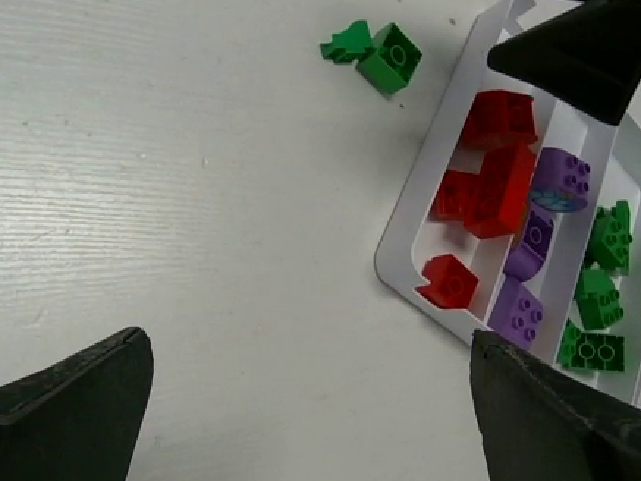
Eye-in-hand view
(1) Not the pixel distance, the real one: how far is the green lego at (x=390, y=66) from the white tray at (x=631, y=170)? Round it.
Solution: 13 in
(2) Which is the more faraway one, the green lego at (x=390, y=66) or the white tray at (x=631, y=170)?
Solution: The white tray
(3) Quick check: the green lego at (x=390, y=66) wider than 0.7 in? (yes/no)
Solution: Yes
